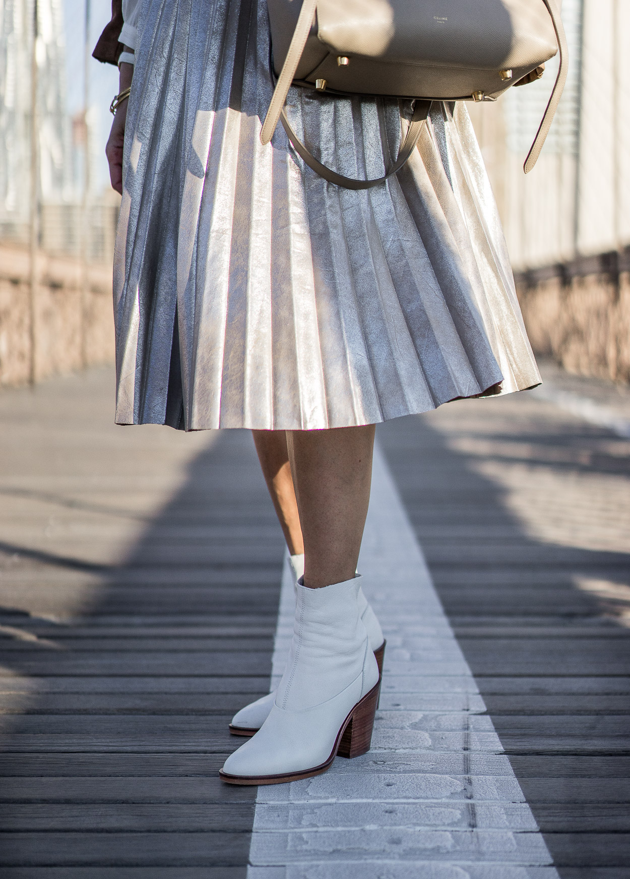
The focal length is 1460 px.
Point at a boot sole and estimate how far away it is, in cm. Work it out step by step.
Position in the image: (342, 746)
Opposite edges: (228, 783), (375, 713)
Apparent span = sqrt((375 - 228)^2 + (783 - 713)^2) = 163 px
True span ≈ 19.0 cm
Depth = focal length * true span / apparent span = 1460 * 19.0 / 163 = 170.2 cm
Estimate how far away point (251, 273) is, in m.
1.572
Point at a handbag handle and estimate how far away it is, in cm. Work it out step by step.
Position in the image: (351, 181)
Opposite edges: (307, 162), (417, 139)
Apparent span = sqrt((417 - 307)^2 + (162 - 139)^2) = 112 px
True span ≈ 12.6 cm
Depth = focal length * true span / apparent span = 1460 * 12.6 / 112 = 164.2 cm
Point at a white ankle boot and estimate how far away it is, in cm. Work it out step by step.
Position in the image: (316, 694)
Opposite edges: (277, 782), (359, 578)
Apparent span = sqrt((359 - 277)^2 + (782 - 578)^2) = 220 px
True span ≈ 25.1 cm
Depth = focal length * true span / apparent span = 1460 * 25.1 / 220 = 166.6 cm
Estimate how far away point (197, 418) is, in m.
1.564
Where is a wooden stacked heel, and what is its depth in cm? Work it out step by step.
Position in the image: (360, 726)
Opposite edges: (348, 757), (380, 679)
Apparent span = sqrt((380 - 348)^2 + (757 - 679)^2) = 84 px
True span ≈ 9.8 cm
Depth = focal length * true span / apparent span = 1460 * 9.8 / 84 = 170.3 cm
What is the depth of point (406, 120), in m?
1.645
